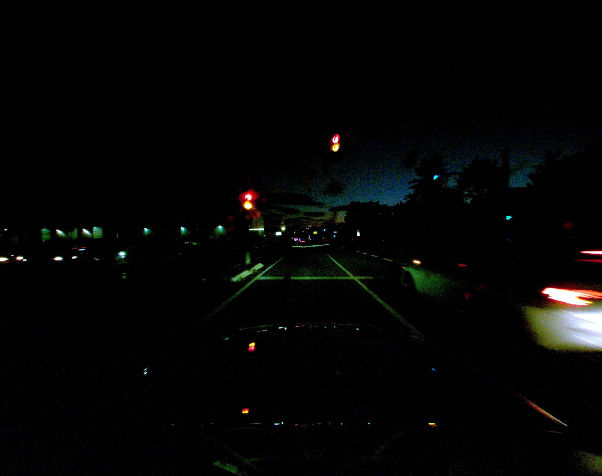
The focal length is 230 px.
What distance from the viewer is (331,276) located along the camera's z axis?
28.5ft

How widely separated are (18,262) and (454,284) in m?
36.5

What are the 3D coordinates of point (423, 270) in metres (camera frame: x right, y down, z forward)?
(2.57, 0.72, 4.89)

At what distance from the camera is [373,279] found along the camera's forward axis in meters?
7.94

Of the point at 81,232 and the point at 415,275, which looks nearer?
the point at 415,275

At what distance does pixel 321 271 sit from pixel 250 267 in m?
3.32

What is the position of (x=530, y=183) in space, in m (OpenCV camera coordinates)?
(18.58, -4.31, 18.62)

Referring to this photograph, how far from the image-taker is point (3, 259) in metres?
22.0

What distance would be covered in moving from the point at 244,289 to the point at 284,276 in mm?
2290

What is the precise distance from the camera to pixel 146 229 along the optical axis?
67780 mm

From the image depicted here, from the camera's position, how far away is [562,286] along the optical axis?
246 centimetres

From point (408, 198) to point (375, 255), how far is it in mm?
20376

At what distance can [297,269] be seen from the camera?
10685 millimetres

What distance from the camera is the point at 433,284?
4.49 metres

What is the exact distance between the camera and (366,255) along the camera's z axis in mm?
18419

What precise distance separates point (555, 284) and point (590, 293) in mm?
284

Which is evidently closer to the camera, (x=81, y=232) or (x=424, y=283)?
(x=424, y=283)

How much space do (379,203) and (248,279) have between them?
62803 millimetres

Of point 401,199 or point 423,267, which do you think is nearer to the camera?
point 423,267

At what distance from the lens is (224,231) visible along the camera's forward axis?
6753cm

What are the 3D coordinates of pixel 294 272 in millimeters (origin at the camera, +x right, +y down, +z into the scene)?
(-440, 1521, 9547)

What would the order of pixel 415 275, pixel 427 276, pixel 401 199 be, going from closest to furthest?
pixel 427 276
pixel 415 275
pixel 401 199

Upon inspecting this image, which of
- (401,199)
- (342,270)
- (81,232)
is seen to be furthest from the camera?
(81,232)
